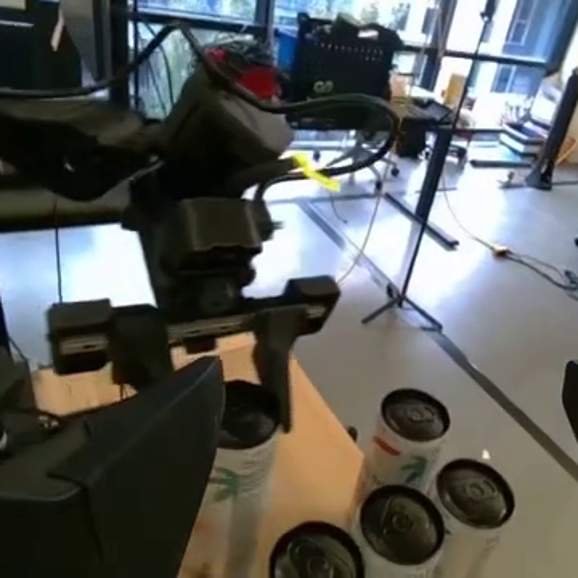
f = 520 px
Q1. To get the tall silver printed beverage can located at x=397, y=524 out of the picture by the longest sideways route, do I slide it right or left?
A1. Left.

Q2. Of two statements, 'the tall silver printed beverage can located at x=397, y=524 is left of the centre' and 'the tall silver printed beverage can located at x=397, y=524 is right of the centre', which is true, the second or the first?
A2. The second.

Q3. Moving the black-topped can located at x=471, y=492 the least distance sideways to touch a side border, which border, left or right, would it touch?
A3. Right.

